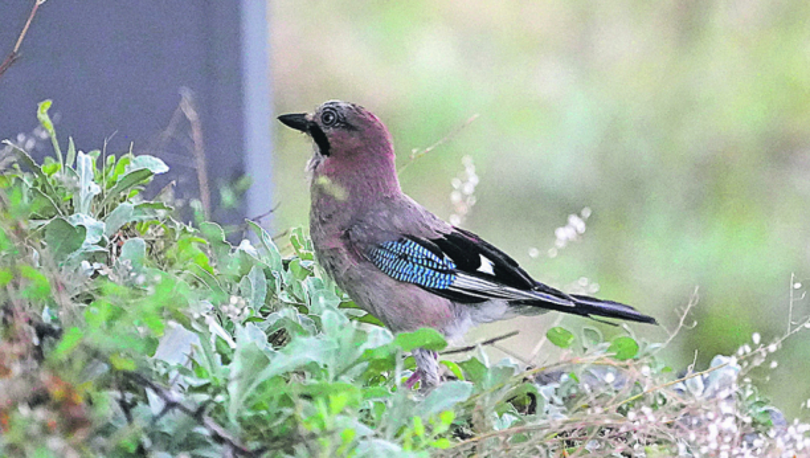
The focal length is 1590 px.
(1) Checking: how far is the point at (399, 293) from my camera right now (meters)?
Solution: About 1.22 m.
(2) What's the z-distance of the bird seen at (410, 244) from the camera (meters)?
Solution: About 1.24 m.
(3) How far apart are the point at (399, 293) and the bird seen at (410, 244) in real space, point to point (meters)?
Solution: About 0.05 m.
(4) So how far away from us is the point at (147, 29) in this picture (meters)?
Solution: About 1.51 m.
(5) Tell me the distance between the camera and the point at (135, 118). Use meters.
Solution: About 1.53 m.
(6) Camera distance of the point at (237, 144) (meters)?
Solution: About 1.56 m.
